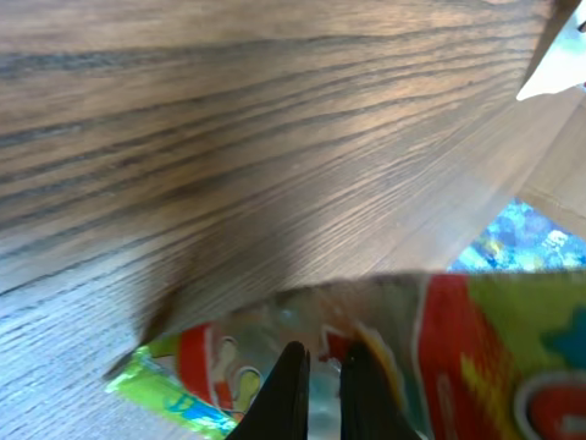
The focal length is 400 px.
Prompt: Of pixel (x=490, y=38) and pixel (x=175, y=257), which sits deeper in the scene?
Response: Pixel (x=490, y=38)

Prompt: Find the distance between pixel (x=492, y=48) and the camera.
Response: Around 17.9 cm

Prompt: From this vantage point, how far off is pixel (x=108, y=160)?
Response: Around 7.2 cm

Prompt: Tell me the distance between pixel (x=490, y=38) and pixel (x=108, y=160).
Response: Around 16.9 cm

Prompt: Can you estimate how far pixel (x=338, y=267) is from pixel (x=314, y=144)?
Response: Around 9.8 cm

